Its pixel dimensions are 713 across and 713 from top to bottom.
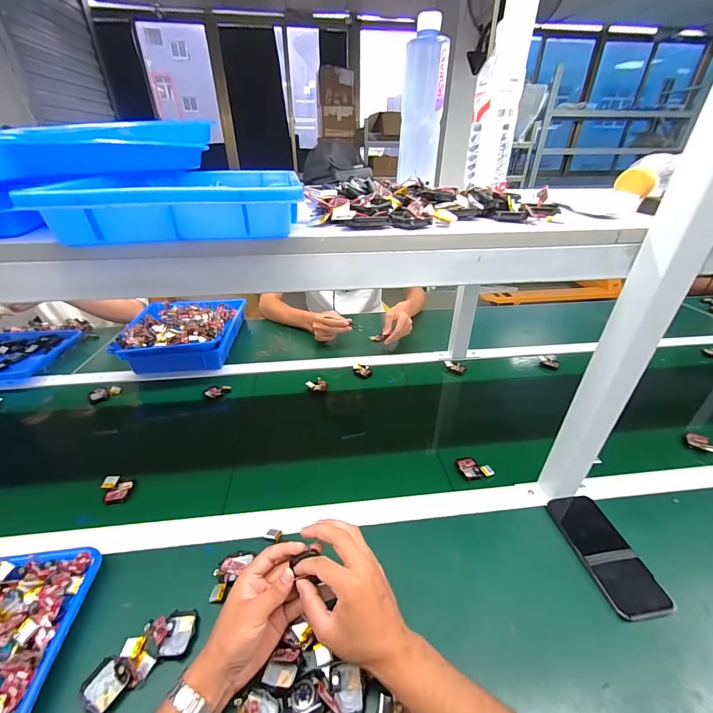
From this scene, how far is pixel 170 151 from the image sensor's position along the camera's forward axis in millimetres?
441

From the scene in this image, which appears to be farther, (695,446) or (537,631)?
(695,446)

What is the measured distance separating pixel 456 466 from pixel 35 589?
0.61m

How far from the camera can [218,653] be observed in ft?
1.06

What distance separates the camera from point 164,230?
28.6 cm

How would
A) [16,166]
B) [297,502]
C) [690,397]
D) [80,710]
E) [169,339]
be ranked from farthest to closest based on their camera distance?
[690,397]
[169,339]
[297,502]
[80,710]
[16,166]

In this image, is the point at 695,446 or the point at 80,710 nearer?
the point at 80,710

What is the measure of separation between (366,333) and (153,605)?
2.586ft

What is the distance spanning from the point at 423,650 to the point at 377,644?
0.166 feet

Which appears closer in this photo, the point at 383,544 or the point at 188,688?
the point at 188,688

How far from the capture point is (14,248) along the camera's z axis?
0.931ft

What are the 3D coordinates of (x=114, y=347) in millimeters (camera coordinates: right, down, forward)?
(-556, -21, 763)

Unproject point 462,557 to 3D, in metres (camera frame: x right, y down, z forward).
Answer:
(0.149, 0.281, 0.465)

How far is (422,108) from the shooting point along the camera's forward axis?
49.0cm

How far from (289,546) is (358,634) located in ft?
0.36

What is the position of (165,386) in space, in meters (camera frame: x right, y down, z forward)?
(-0.495, 0.077, 0.860)

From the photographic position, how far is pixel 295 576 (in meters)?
0.37

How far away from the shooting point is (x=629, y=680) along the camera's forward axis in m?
0.35

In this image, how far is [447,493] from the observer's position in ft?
1.79

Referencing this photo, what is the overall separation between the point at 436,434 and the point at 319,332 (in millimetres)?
486

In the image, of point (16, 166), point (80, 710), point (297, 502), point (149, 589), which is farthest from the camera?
point (297, 502)

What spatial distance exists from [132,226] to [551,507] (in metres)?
0.65

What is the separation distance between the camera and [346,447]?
124.1 centimetres
